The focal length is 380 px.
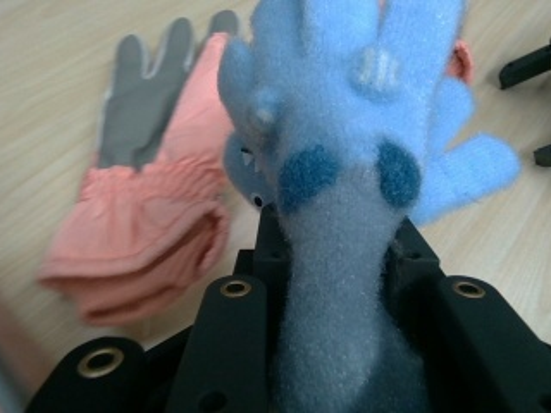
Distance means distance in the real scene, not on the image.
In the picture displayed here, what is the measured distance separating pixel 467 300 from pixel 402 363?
1.8 centimetres

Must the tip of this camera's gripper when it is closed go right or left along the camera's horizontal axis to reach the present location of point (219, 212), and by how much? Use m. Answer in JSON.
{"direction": "left", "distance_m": 0.044}

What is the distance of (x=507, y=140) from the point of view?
0.291 m

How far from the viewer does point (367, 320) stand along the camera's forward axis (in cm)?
7.4

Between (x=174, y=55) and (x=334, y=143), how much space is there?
8.59 inches

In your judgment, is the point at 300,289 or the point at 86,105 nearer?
the point at 300,289

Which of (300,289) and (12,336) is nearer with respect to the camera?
(300,289)

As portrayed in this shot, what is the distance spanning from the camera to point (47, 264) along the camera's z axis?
185 mm

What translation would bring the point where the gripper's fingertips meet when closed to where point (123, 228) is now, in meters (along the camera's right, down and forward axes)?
(-0.090, 0.003, 0.073)

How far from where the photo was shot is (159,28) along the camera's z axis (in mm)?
311

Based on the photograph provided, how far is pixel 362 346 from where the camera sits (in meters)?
0.072

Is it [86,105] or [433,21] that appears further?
[86,105]

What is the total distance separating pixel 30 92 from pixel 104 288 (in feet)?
0.586

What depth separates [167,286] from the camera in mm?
182

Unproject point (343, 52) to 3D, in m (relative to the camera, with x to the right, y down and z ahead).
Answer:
(0.016, -0.036, 0.087)

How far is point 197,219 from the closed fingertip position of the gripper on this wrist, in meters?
0.088

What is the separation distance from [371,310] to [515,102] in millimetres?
322

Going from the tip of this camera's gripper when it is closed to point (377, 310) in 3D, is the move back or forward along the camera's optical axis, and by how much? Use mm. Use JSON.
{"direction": "back", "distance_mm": 37}

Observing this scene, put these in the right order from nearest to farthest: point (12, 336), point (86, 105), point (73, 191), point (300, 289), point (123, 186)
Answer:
point (300, 289)
point (12, 336)
point (123, 186)
point (73, 191)
point (86, 105)

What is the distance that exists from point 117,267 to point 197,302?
0.185 feet

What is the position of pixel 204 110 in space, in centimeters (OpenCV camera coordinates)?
(-4.0, -5.4, 21.4)

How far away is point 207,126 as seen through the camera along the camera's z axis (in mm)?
211

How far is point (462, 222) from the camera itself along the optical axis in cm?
25.4

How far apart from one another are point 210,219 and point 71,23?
0.759ft

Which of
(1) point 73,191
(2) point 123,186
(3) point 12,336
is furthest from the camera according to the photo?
(1) point 73,191

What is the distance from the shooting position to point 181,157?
0.206 m

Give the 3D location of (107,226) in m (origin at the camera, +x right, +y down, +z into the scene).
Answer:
(-0.082, 0.010, 0.188)
